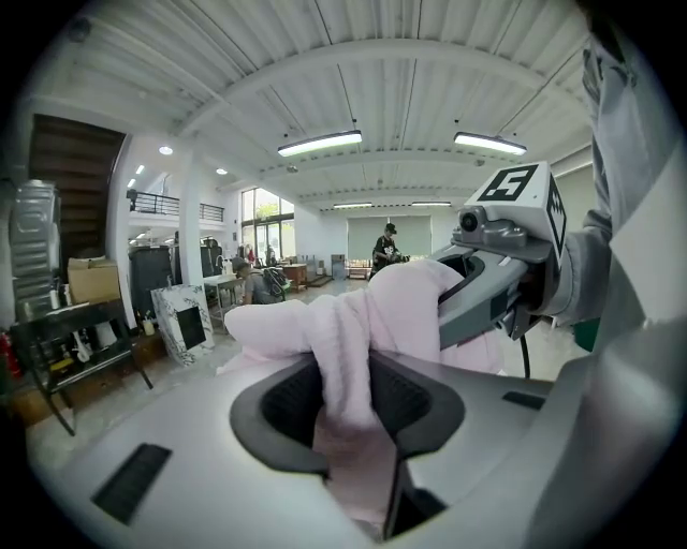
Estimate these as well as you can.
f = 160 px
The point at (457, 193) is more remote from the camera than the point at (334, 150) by 1.31 metres.
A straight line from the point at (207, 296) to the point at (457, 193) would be 6.19 metres long.
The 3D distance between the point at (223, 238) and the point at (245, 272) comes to 4.55 metres.
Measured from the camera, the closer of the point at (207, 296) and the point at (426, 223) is the point at (207, 296).
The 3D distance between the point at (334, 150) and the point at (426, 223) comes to 3.75 metres.
